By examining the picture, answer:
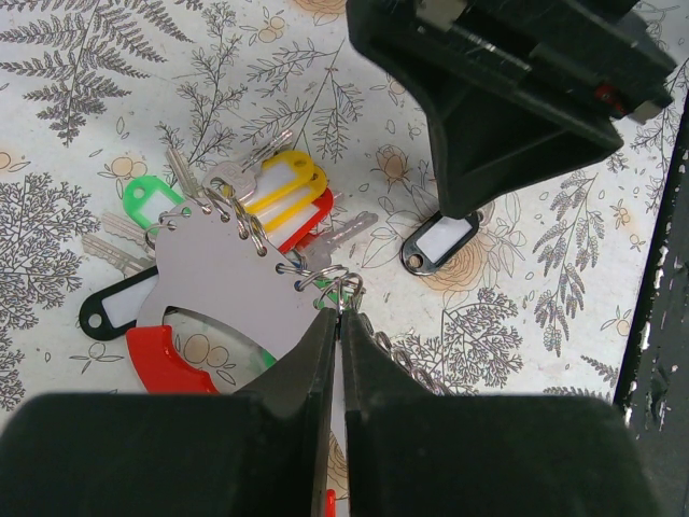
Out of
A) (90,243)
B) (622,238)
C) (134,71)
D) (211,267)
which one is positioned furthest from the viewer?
(622,238)

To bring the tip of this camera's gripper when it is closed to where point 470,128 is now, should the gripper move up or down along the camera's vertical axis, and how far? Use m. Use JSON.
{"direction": "up", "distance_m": 0.067}

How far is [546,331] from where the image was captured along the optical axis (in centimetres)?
21.2

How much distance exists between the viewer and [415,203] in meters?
0.217

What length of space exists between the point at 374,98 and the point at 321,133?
0.037m

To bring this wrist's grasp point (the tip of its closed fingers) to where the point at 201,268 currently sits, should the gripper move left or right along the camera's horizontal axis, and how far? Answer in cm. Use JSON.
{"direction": "left", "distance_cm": 5.3}

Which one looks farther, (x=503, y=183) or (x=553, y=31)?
(x=503, y=183)

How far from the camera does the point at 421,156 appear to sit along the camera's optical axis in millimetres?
224

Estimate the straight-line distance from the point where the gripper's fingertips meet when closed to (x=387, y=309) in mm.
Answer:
57

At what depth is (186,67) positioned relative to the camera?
215 mm

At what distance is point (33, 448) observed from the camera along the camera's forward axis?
0.031 m

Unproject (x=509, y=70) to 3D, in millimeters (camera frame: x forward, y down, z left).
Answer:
(113, -53, -44)

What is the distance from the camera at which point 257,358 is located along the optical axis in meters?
0.187

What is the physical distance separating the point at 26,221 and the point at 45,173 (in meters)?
0.024

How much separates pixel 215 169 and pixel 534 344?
18.0 centimetres

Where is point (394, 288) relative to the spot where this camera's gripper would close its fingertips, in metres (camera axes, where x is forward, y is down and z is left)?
(0.055, -0.007, -0.027)

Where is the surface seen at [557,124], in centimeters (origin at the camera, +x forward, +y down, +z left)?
(13.5, -4.6, -6.8)

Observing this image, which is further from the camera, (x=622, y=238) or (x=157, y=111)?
(x=622, y=238)

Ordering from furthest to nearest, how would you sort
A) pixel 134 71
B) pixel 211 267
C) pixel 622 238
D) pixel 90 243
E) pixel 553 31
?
pixel 622 238
pixel 134 71
pixel 90 243
pixel 211 267
pixel 553 31

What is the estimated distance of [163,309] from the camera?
0.172 meters

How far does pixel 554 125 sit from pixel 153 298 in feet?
0.537

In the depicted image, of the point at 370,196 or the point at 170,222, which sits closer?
the point at 170,222

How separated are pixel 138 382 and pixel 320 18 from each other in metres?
0.211

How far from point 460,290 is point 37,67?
0.235m

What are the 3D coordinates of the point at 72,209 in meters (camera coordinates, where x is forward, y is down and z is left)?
(0.190, -0.025, 0.126)

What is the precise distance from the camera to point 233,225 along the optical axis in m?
0.161

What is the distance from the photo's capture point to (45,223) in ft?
0.612
